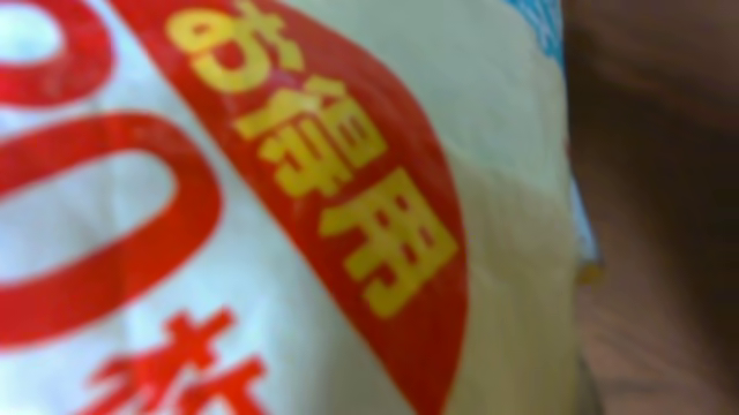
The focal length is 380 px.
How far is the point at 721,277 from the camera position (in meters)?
0.252

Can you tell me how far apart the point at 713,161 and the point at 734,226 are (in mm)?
46

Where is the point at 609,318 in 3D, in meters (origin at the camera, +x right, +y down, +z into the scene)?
(0.170, 0.079, 0.259)

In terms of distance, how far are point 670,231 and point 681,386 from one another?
0.104m

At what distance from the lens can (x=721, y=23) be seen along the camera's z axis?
0.876 ft

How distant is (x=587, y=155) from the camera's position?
0.272m

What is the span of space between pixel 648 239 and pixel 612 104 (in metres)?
0.100

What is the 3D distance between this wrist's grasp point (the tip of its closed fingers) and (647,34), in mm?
318

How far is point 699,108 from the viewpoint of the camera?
0.264 meters

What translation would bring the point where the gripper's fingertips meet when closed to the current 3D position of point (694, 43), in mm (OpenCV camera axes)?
(237, -152, 173)

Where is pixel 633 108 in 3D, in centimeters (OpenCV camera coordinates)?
(19.4, -7.0, 27.0)

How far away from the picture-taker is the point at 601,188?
0.268 meters

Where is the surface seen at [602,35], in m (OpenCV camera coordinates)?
(0.177, -0.128, 0.278)

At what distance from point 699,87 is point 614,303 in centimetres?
16.6

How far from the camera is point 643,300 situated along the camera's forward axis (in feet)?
0.844

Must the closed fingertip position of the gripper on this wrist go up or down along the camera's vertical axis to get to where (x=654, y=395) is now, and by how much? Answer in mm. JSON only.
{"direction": "down", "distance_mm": 94}

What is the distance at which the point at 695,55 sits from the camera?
0.267 meters

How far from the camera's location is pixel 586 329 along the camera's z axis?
26.0 centimetres

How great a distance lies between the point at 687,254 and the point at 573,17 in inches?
7.47

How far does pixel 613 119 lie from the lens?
0.890 feet
